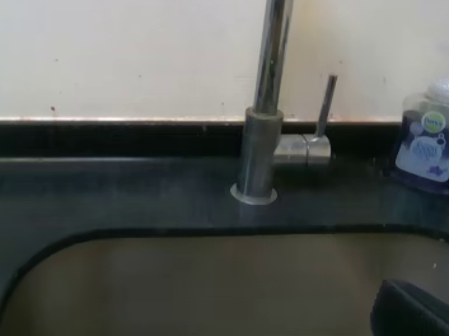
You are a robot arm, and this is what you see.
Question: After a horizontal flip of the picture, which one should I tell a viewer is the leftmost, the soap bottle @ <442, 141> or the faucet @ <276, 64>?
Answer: The soap bottle.

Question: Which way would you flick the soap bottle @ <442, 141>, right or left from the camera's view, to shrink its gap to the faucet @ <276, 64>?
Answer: Left.

